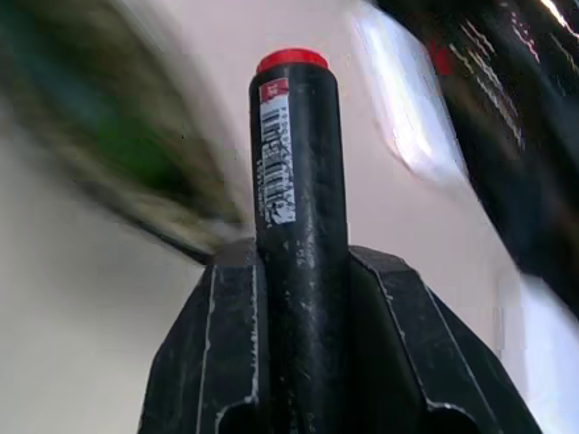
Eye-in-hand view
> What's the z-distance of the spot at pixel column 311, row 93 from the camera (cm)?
10.3
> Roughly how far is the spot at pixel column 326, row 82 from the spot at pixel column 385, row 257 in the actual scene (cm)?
3.9
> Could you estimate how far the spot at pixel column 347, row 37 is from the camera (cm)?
56.6
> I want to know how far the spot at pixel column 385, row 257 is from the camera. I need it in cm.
9.0
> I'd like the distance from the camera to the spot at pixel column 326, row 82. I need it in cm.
10.6
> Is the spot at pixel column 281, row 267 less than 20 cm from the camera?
Yes
